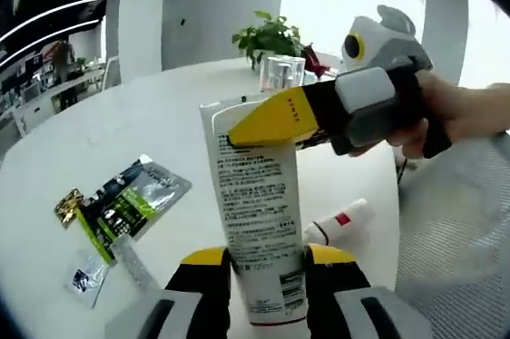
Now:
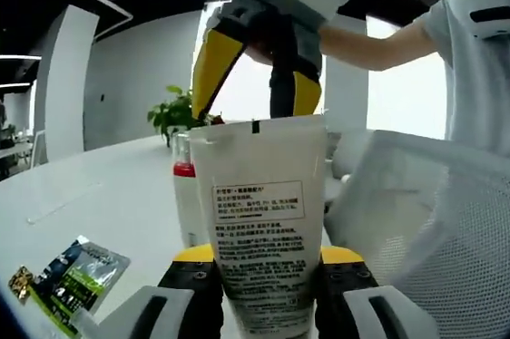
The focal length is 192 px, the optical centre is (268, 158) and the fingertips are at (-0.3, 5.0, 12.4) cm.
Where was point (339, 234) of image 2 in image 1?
[410, 201]
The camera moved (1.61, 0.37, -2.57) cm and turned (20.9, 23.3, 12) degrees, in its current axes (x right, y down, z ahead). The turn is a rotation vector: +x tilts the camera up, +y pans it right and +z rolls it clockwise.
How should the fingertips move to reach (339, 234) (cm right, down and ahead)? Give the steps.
Match in image 1: (410, 201)
Lens distortion: too large to triangulate
Depth by eye ≈ 28.8 cm
Right of the camera ≈ 12.0 cm
Down from the camera ≈ 12.7 cm
From the fingertips = (right, down, depth) − fingertips = (12.0, 12.7, 28.8) − (-0.3, 5.0, 12.4) = (12.3, 7.7, 16.4) cm
Between the fingers? no
